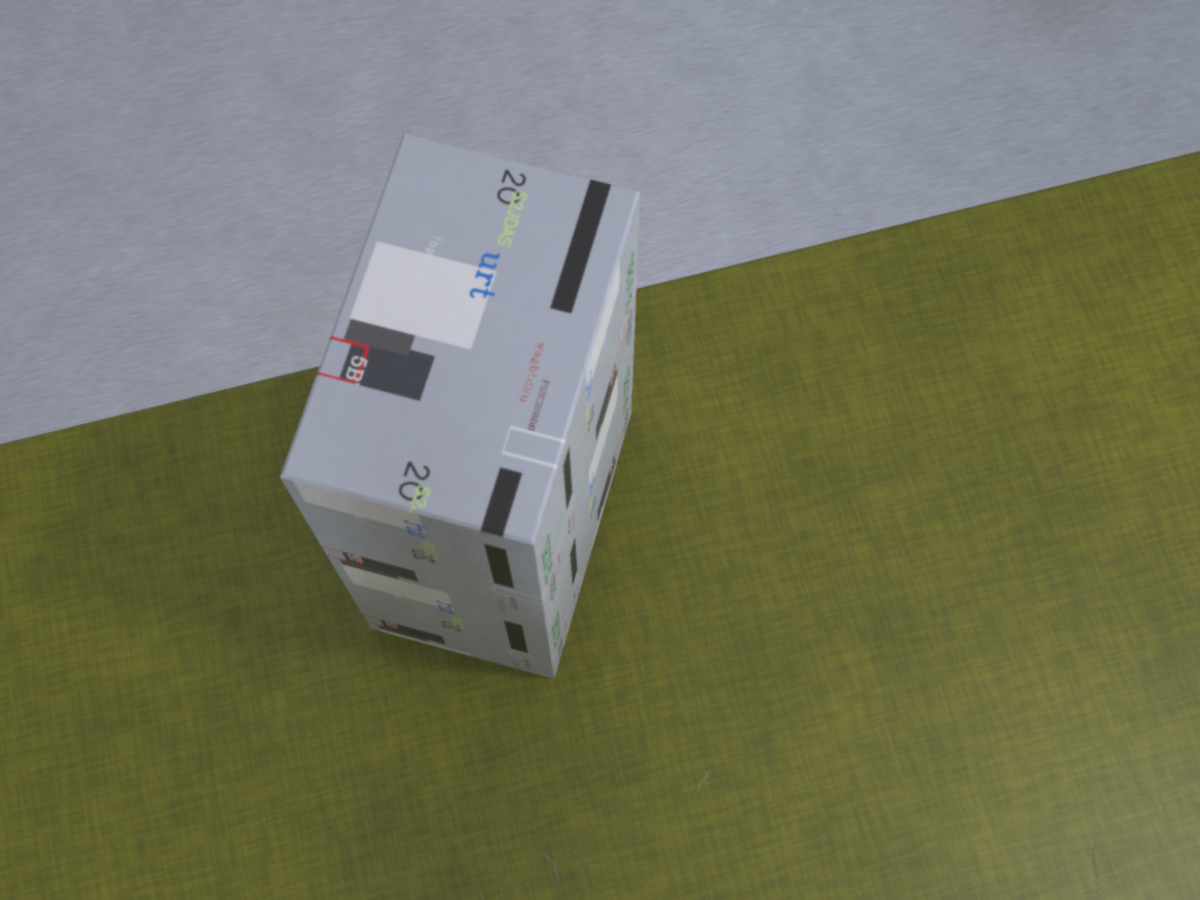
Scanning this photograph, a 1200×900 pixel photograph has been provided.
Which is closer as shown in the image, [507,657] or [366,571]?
[366,571]

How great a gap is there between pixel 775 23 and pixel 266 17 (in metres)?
0.522

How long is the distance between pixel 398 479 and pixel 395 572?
6.7 centimetres

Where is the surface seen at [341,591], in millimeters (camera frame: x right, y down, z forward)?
(-82, 45, 526)

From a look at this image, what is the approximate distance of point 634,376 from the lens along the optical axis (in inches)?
21.65

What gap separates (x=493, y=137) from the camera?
164.7cm

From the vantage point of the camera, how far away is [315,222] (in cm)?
161.7

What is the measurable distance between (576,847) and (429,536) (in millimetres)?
153

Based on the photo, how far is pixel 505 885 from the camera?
0.496 m

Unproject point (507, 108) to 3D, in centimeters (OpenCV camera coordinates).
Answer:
(-9.3, -34.3, 165.8)

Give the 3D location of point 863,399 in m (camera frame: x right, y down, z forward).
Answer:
(0.087, -0.017, 0.547)

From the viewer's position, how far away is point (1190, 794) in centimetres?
50.4

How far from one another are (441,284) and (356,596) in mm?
126

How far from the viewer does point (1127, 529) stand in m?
0.532

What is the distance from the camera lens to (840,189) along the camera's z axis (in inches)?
64.06

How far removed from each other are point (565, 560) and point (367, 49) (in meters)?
1.324

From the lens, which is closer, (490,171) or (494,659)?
(490,171)

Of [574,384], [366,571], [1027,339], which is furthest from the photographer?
[1027,339]

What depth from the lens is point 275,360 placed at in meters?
1.570

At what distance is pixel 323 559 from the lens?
53.0 cm

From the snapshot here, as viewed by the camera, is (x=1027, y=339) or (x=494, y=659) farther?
(x=1027, y=339)

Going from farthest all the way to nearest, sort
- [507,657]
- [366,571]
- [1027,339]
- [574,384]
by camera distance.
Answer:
[1027,339] → [507,657] → [366,571] → [574,384]

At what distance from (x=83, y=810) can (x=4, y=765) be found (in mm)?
29
